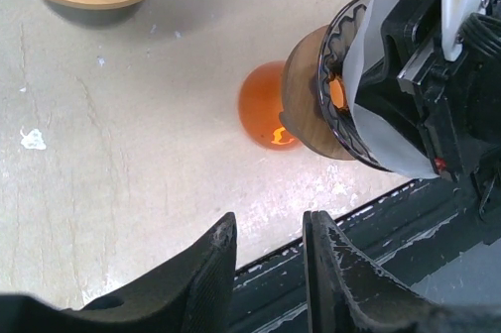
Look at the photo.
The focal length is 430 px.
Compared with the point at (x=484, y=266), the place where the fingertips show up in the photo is higher.
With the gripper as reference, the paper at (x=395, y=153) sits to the right.
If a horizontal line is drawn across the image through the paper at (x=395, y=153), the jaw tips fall below it.
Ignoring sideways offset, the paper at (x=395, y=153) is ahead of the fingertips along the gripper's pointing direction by 6.9 cm.
